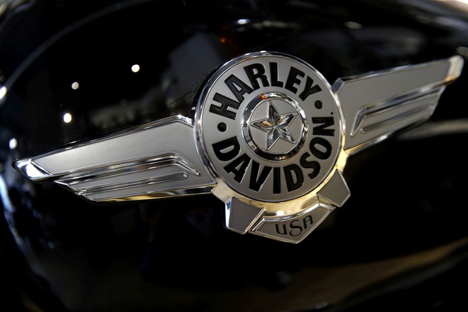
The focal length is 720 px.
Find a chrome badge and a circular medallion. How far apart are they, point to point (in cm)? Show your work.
Chrome badge: at (257, 143), depth ≈ 35.9 cm
Circular medallion: at (269, 127), depth ≈ 36.0 cm
Gap across the image ≈ 1.0 cm
Depth gap = 36.0 − 35.9 = 0.1 cm
Straight-line distance = √(gap across the image² + depth gap²) = √(1.0² + 0.1²) = 1.0 cm
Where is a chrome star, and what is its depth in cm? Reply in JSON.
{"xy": [275, 126], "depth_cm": 36.1}
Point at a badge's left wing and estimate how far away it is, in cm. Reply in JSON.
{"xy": [128, 163], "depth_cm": 35.5}
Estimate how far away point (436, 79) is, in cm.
42.6
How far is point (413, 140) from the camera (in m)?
0.420
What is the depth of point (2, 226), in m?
0.362
